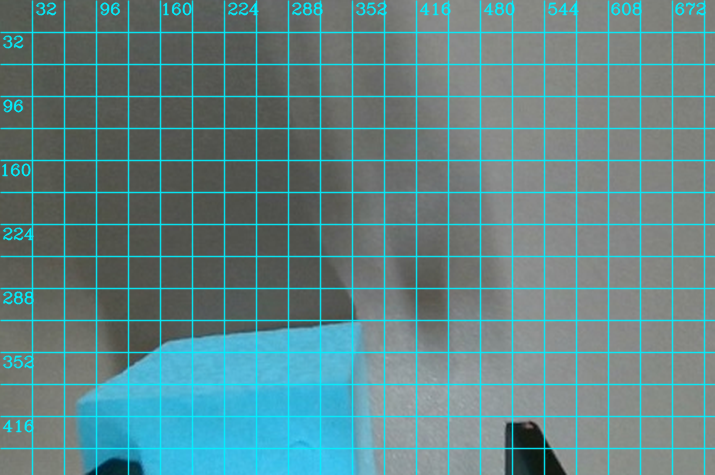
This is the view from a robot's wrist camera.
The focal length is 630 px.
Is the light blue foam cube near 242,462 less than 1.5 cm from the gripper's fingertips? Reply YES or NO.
NO.

